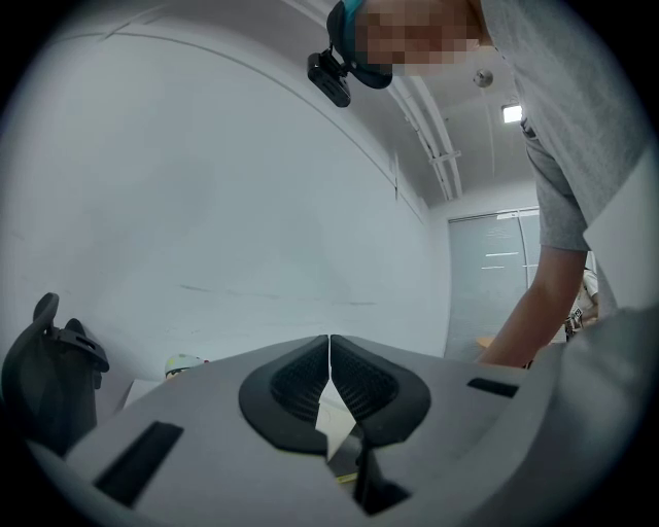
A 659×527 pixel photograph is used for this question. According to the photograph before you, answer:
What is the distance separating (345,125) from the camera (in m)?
1.013

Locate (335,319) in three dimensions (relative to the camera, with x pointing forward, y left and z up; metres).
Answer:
(0.762, -0.030, -0.292)

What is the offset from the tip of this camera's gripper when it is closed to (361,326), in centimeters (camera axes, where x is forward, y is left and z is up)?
(80.3, -19.6, -34.8)

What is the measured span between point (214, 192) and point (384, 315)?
1.238 metres

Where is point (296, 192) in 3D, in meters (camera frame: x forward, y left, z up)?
(0.660, 0.150, 0.315)

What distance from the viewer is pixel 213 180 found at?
416mm

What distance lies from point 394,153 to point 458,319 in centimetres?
230.2

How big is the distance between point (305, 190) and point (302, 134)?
0.367 m

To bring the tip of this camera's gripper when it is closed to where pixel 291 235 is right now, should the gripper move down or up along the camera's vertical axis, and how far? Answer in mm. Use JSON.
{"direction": "up", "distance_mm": 167}

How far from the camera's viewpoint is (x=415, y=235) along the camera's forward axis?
1.797 meters

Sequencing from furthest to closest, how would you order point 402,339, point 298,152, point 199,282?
point 402,339 > point 298,152 > point 199,282

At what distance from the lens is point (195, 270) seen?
37.5 cm

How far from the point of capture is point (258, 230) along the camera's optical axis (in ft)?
1.741

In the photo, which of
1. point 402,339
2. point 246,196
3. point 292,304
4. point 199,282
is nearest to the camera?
point 199,282

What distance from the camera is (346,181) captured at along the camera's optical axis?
94.8cm

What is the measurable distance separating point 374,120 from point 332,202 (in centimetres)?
154.6

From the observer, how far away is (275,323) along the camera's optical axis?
54.2 cm

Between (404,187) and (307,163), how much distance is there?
141.1cm

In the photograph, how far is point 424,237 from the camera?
209.2 centimetres

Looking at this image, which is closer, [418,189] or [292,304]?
[292,304]

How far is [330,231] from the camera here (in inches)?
31.31

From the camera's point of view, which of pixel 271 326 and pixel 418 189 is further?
pixel 418 189

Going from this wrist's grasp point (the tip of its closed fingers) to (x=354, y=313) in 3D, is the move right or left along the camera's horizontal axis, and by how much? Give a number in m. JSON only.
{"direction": "right", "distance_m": 0.141}

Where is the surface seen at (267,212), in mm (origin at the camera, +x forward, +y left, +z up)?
(557, 237, 192)

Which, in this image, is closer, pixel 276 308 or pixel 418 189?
pixel 276 308

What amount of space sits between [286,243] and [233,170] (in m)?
0.347

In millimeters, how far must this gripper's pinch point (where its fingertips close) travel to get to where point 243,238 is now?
504
